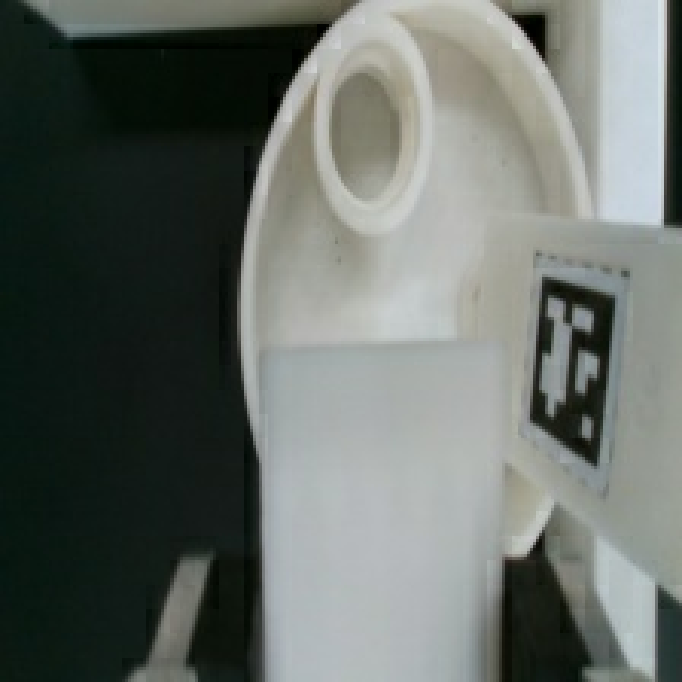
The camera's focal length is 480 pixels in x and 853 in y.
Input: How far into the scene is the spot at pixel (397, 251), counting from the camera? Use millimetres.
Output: 151
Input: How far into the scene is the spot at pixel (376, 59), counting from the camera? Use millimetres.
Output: 138
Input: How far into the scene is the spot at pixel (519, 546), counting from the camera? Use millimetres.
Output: 140
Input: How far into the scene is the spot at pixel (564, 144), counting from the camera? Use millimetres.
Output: 133
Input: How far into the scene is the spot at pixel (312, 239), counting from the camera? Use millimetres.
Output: 147
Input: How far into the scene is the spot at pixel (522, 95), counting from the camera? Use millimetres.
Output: 139
